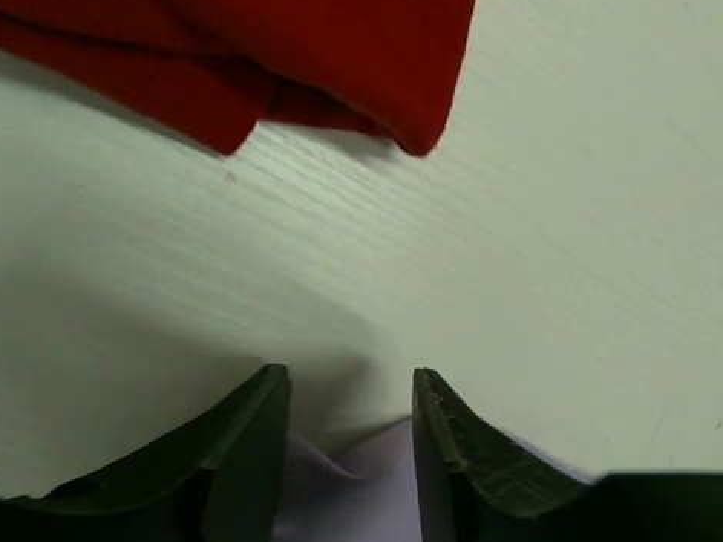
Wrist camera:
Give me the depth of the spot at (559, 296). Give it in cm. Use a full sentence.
The distance between the lens and the spot at (559, 296) is 18.5 centimeters.
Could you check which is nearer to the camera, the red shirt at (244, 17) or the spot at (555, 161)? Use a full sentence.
Of the red shirt at (244, 17) and the spot at (555, 161), the one in front from the camera's view is the red shirt at (244, 17).
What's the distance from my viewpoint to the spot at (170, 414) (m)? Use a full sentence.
Measured from the camera, the spot at (170, 414) is 0.148 meters away.
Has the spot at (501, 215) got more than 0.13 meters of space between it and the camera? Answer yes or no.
yes
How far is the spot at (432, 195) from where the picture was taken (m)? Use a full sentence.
The distance from the camera to the spot at (432, 195) is 0.164 meters.
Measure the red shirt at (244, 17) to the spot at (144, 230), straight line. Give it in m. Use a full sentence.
The Euclidean distance from the red shirt at (244, 17) to the spot at (144, 230) measures 0.056 meters.
